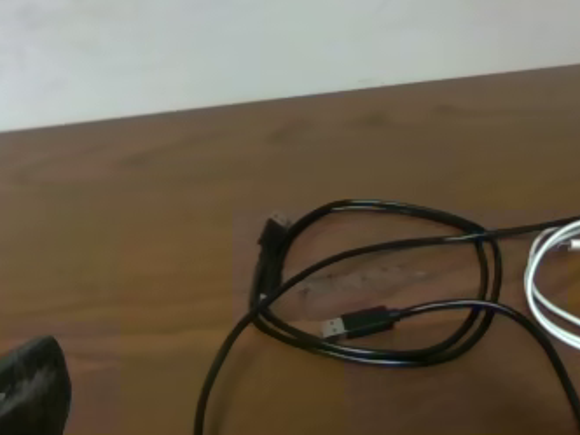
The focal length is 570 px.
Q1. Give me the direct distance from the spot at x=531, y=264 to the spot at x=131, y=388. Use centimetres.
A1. Approximately 24.0 centimetres

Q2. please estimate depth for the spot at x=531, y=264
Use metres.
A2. Approximately 0.336 metres

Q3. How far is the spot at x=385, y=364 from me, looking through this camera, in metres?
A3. Approximately 0.301 metres

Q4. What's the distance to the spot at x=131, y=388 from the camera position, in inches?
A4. Approximately 12.4 inches

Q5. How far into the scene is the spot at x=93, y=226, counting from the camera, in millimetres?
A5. Approximately 453 millimetres

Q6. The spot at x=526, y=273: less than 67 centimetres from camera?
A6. Yes

